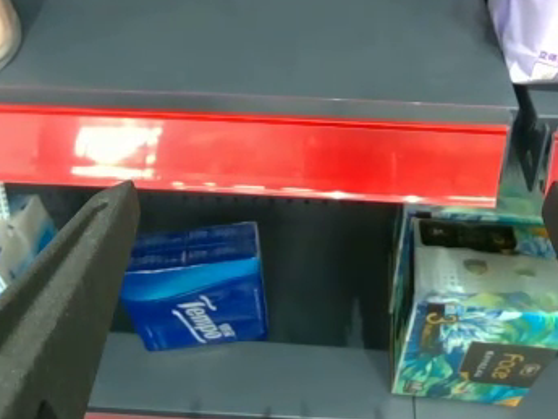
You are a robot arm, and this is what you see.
What is the distance between the camera and the teal box at (481,316)? [m] Roughly is fine.
0.44
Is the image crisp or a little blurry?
A little blurry
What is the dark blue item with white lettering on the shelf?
A pack of Tempo tissues
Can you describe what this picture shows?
A gripper reaches toward grey store shelves with a shiny red edge strip, where a blue package and a colourful floral-patterned package sit on the lower shelf.
Okay, how far behind the surface at (308,157) does the blue tissue box at (194,287) sit? [m] Roughly is fine.
0.29
I need to know which is nearer the camera, the surface at (202,295) or the surface at (410,162).
surface at (410,162)
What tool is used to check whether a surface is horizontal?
A spirit level
